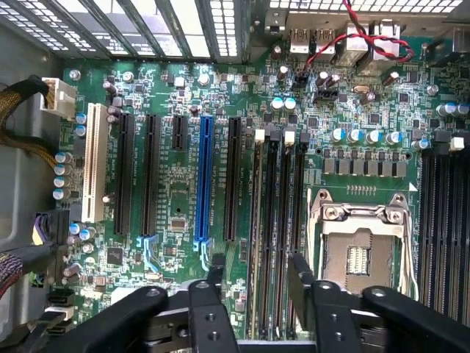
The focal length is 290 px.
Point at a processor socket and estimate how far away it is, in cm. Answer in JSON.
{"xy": [360, 234], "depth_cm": 21.0}
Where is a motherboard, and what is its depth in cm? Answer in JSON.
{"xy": [250, 163], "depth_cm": 21.5}
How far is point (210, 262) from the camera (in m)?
0.215
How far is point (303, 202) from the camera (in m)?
0.213
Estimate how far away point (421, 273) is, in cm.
20.8
